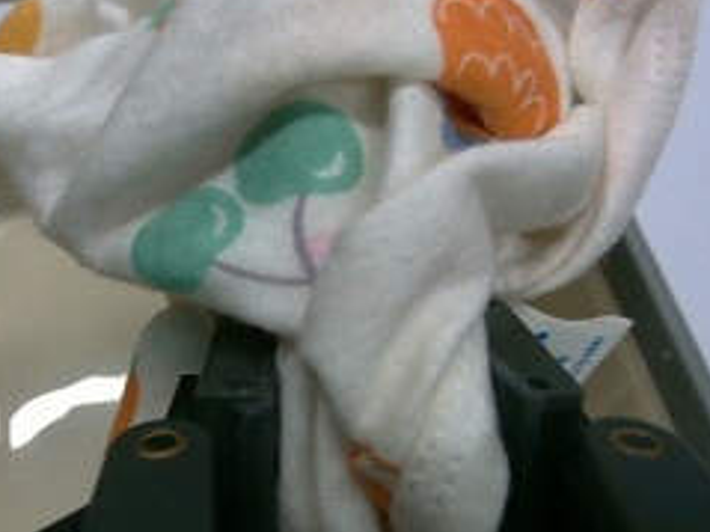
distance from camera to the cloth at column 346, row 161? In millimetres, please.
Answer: 81 mm
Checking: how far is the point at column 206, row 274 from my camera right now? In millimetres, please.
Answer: 82 mm
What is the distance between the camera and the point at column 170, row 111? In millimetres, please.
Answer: 77 mm
